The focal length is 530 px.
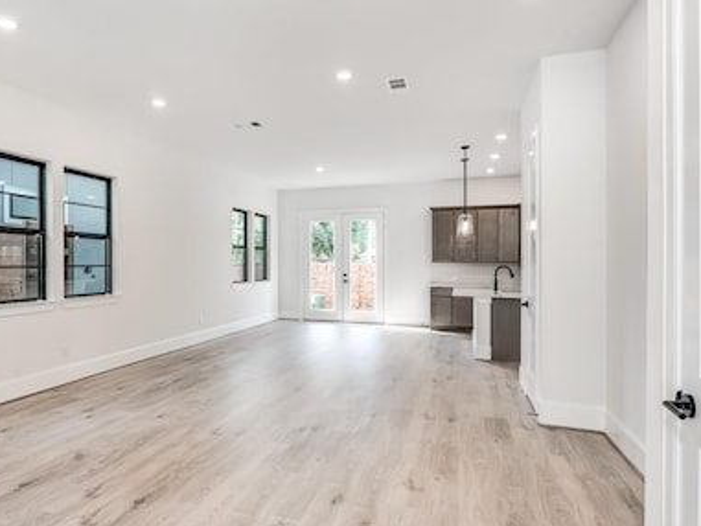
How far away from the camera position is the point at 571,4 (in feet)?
11.0

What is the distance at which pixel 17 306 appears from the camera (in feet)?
14.2

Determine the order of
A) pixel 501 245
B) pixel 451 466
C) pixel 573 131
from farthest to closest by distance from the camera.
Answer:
pixel 501 245 > pixel 573 131 > pixel 451 466

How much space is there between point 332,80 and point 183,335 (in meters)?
4.28

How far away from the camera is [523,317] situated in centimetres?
534

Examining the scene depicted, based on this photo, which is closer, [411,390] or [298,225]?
[411,390]

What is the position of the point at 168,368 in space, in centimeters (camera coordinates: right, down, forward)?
(-210, 122, 576)

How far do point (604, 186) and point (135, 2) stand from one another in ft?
11.1

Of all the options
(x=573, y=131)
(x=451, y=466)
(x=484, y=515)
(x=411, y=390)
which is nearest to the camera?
(x=484, y=515)

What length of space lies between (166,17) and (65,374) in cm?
356

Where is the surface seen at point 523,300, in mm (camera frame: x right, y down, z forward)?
(1585, 363, 5271)

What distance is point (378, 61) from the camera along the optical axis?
4083 mm

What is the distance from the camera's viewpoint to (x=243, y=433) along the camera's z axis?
3.72 metres

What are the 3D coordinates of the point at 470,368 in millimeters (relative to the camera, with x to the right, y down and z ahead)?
(1326, 1226, 6313)

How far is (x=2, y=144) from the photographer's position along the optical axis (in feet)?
13.8

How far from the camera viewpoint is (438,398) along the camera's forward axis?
4929 mm

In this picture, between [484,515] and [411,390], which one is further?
[411,390]

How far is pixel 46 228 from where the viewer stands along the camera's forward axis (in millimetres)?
4698

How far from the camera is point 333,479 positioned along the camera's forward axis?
3002 mm

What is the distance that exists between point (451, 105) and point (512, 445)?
3.20m

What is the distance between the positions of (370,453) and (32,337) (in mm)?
3275

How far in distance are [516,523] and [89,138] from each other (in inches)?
201

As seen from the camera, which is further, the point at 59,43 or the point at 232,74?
the point at 232,74
